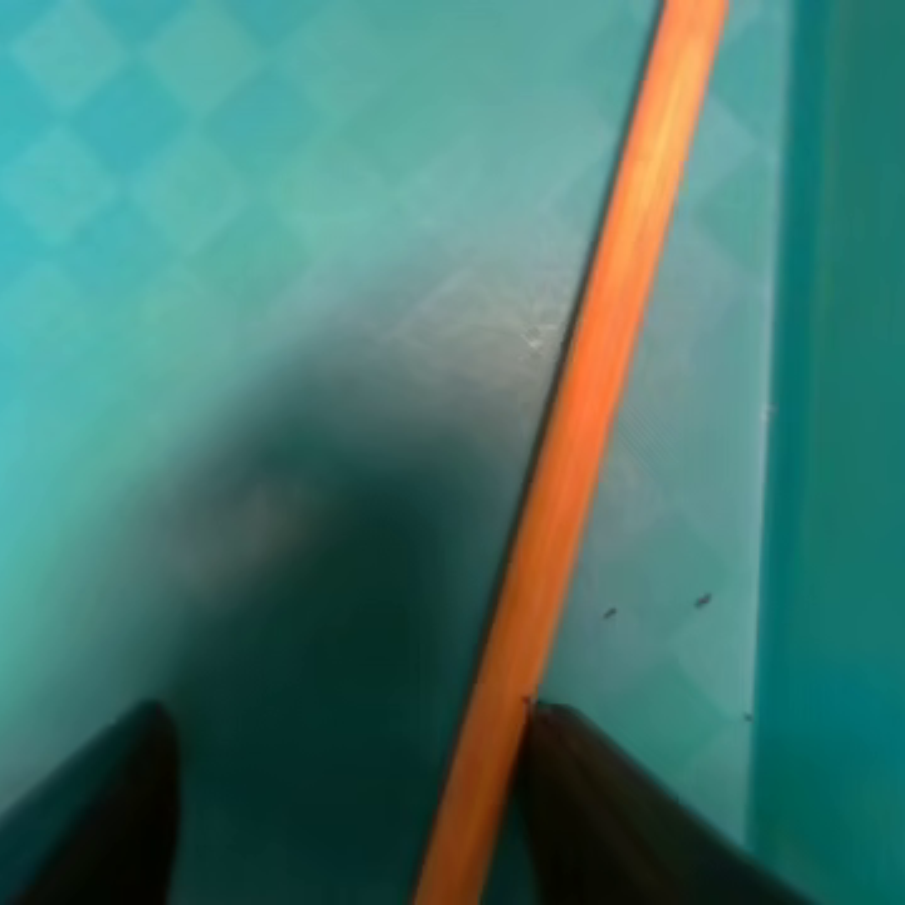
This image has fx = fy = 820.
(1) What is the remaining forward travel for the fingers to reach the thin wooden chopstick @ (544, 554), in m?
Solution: 0.011 m.
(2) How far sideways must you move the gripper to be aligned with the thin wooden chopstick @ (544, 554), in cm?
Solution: 2.3 cm to the right.
